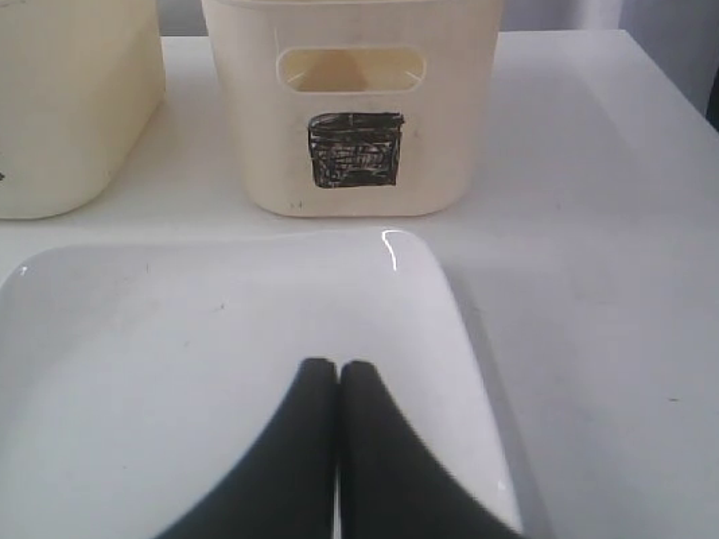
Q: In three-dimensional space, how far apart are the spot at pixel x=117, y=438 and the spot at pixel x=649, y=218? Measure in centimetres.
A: Roughly 34.6 cm.
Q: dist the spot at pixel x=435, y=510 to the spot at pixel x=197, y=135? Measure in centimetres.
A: It comes to 51.7 cm.
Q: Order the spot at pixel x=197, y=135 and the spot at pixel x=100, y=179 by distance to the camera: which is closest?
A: Should be the spot at pixel x=100, y=179.
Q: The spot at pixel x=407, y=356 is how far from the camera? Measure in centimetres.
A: It's 34.9 cm away.
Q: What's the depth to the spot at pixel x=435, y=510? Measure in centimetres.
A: I'd estimate 7.3 cm.
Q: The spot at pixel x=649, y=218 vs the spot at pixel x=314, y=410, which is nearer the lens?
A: The spot at pixel x=314, y=410 is closest.
